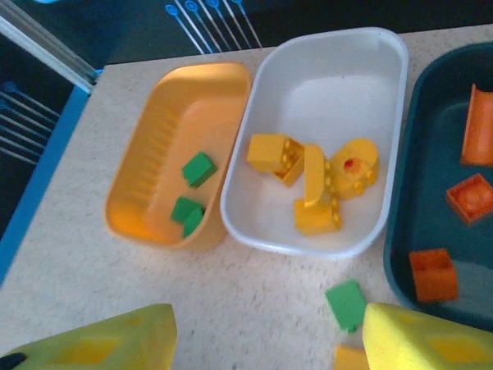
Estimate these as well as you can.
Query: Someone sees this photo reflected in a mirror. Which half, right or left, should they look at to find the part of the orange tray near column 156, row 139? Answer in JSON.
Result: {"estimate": "right"}
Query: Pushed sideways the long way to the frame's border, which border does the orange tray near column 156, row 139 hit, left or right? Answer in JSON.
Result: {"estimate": "right"}
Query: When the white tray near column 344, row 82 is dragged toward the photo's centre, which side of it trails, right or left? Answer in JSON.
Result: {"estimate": "right"}
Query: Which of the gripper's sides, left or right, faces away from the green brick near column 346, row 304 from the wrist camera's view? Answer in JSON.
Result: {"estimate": "left"}
